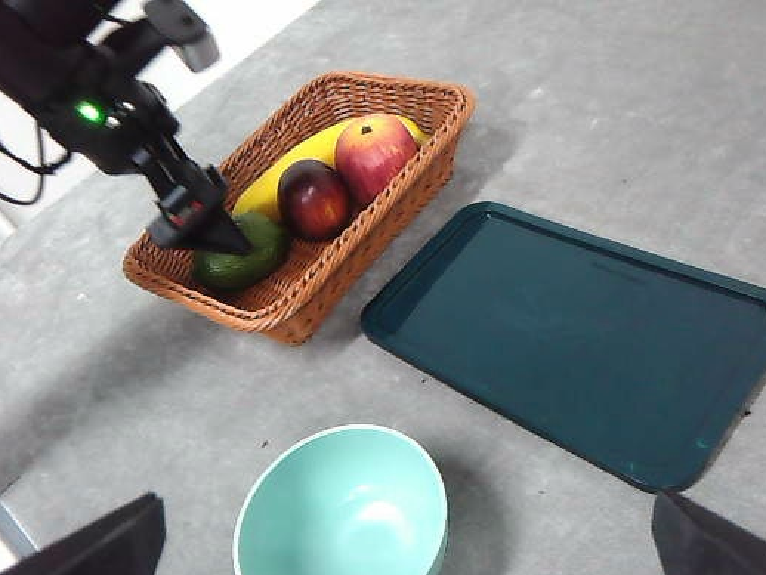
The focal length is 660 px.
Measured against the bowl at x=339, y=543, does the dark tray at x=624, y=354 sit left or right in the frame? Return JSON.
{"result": "right"}
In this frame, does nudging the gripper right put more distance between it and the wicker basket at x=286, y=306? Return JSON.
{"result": true}
